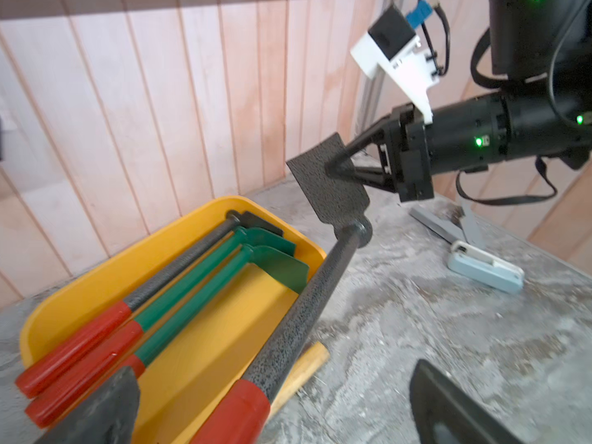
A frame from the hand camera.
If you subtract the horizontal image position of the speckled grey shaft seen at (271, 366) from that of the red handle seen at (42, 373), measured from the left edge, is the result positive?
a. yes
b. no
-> b.
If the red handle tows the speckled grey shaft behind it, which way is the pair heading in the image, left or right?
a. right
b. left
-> b.
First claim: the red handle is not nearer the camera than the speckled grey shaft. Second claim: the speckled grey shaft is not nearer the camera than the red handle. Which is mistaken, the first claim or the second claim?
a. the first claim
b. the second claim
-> b.
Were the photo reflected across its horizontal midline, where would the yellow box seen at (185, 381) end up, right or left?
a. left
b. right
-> a.
